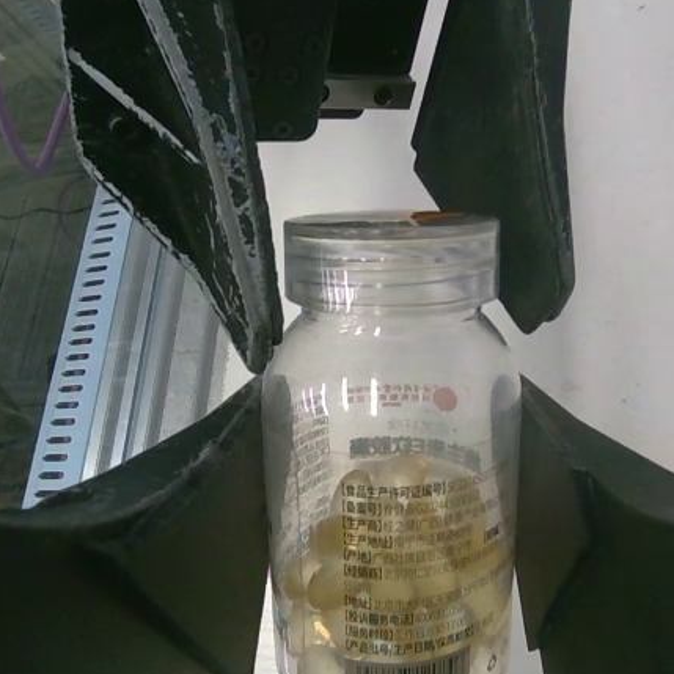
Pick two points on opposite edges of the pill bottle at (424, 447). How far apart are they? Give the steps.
Physical span ≈ 4.7 cm
Opposite edges: (264, 447), (519, 447)
Apparent span = 519 - 264 = 255 px
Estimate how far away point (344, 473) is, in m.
0.100
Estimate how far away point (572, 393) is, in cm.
32.3
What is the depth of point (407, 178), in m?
0.396
